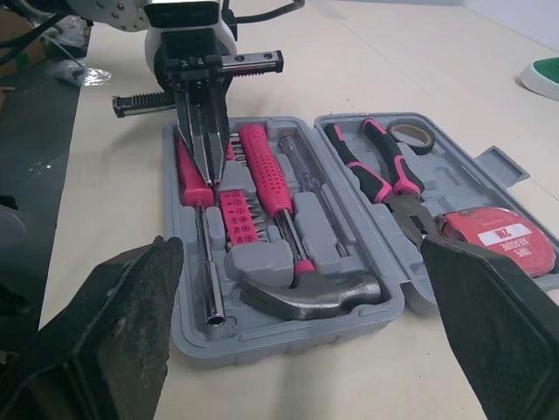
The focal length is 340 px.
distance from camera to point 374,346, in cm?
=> 18.0 centimetres.
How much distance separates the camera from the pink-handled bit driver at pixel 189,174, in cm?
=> 22.8 centimetres.
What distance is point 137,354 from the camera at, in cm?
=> 6.5 centimetres.
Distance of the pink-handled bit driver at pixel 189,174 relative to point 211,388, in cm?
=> 13.1 centimetres.
